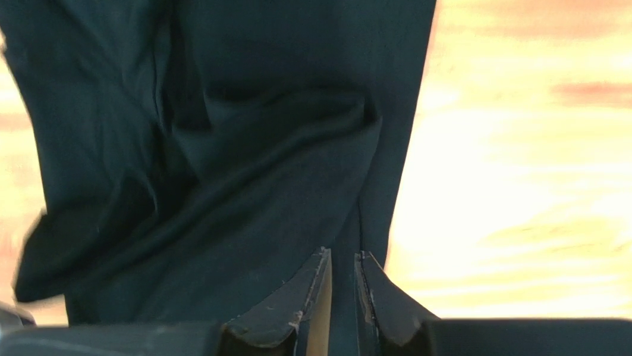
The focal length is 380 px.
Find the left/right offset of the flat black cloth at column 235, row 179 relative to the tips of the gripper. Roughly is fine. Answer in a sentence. The sideways correction needed to align the end effector with the flat black cloth at column 235, row 179 is 0.07 m to the left.
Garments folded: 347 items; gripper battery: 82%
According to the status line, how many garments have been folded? 347 items
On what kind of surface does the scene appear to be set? A light, wood-toned surface
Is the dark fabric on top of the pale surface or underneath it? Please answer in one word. On
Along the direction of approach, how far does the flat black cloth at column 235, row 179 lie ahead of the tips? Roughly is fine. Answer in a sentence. The approach depth from the fingertips to the flat black cloth at column 235, row 179 is about 0.11 m.
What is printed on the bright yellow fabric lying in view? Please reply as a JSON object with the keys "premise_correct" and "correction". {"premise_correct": false, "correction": "The fabric in view is dark, close to black, rather than bright yellow, and no print is visible on it."}
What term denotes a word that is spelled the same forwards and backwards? A palindrome
